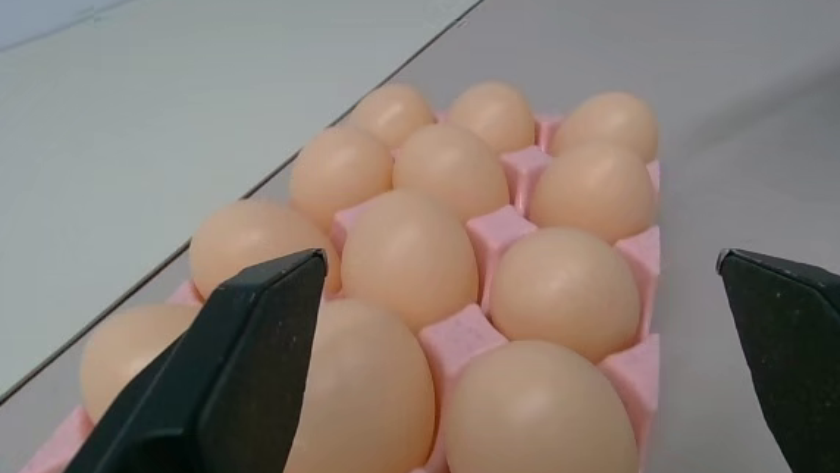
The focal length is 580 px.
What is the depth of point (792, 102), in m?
0.296
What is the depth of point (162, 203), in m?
0.273
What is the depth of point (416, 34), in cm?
43.4
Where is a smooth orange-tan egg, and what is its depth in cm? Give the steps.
Location: (445, 162)
Opposite edges: (404, 145), (509, 198)
Apparent size = sqrt((509 - 404)^2 + (198 - 145)^2) = 118 px
True size: about 4.0 cm
Depth = focal length * true size / apparent size = 580 * 4.0 / 118 = 19.7 cm
